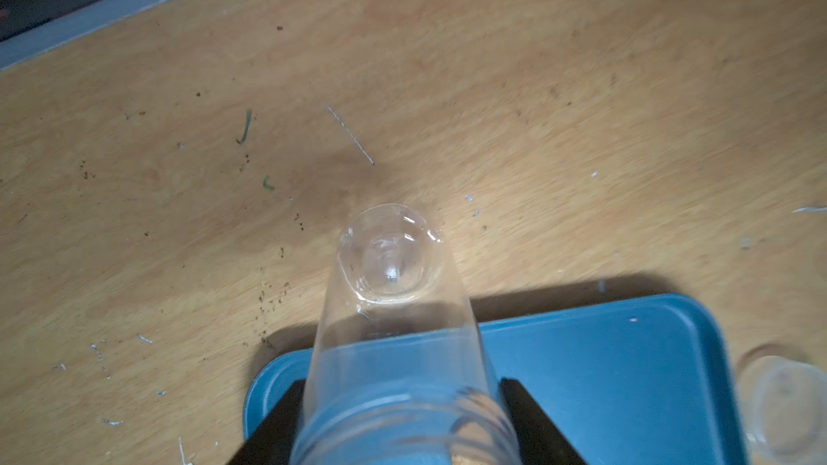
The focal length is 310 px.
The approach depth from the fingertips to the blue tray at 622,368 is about 8 centimetres.
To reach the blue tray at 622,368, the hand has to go right.
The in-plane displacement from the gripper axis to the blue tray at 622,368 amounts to 15 centimetres right and 8 centimetres down.
